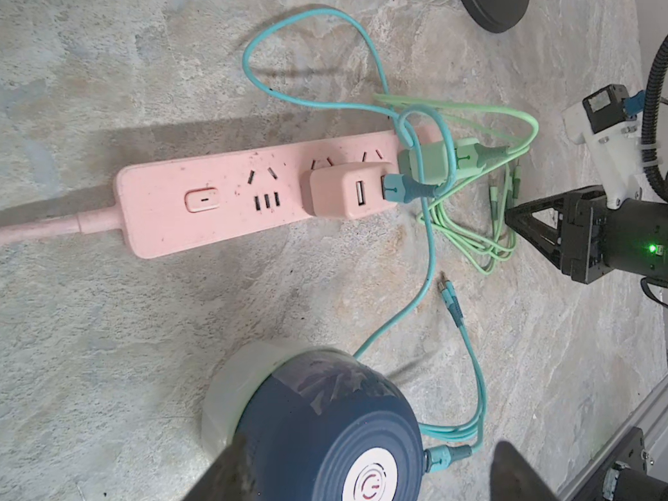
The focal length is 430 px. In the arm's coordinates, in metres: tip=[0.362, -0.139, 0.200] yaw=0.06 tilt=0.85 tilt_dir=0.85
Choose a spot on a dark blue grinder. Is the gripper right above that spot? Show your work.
Dark blue grinder: pixel (335, 461)
Going straight down, the gripper lands at: (164, 337)
Offset right in the picture ≈ 0.037 m
Offset up in the picture ≈ -0.034 m
Picture right, in the arm's axes = (cos(yaw), sin(yaw)) = (cos(0.06), sin(0.06)) = (0.998, 0.060)
Picture up, in the arm's axes = (-sin(yaw), cos(yaw)) = (-0.060, 0.998)
Move = offset right × picture right + offset up × picture up = 0.037 × (0.998, 0.060) + (-0.034) × (-0.060, 0.998) = (0.039, -0.032) m
New position = tip + move = (0.362, -0.139) + (0.039, -0.032) = (0.401, -0.171) m
Length of the move = √(0.039² + (-0.032)²) = 0.050 m
Lined up (within 0.02 m)? 0.050 ≥ 0.02, so no
